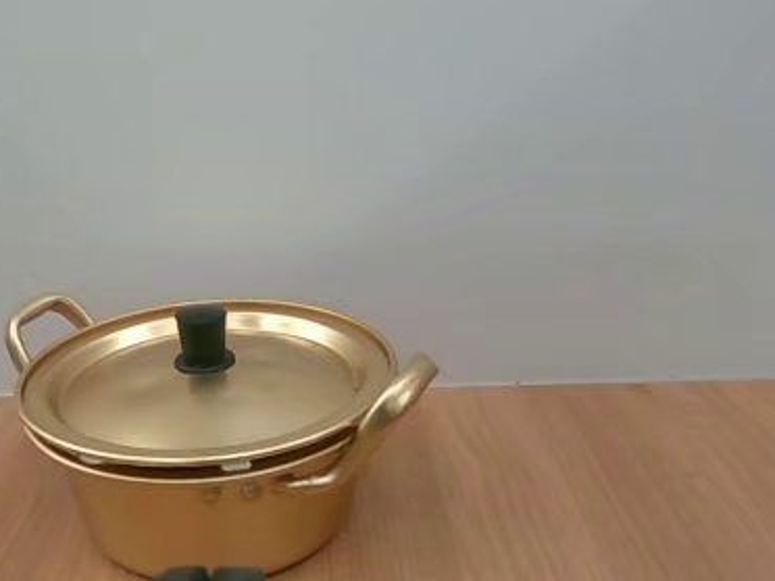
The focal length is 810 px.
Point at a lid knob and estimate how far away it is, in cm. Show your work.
Pixel: (198, 323)
Edge pixels: (205, 305), (205, 373)
Apparent size = 373 - 305 = 68 px
Actual size ≈ 3.1 cm
Depth = focal length * actual size / apparent size = 810 * 3.1 / 68 = 36.9 cm
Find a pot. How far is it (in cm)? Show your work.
Pixel: (213, 427)
Edge pixels: (27, 434), (379, 442)
Apparent size = sqrt((379 - 27)^2 + (442 - 434)^2) = 352 px
Actual size ≈ 14.0 cm
Depth = focal length * actual size / apparent size = 810 * 14.0 / 352 = 32.2 cm
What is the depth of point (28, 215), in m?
0.461
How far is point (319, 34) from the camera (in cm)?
41.4
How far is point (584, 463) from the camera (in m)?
0.421
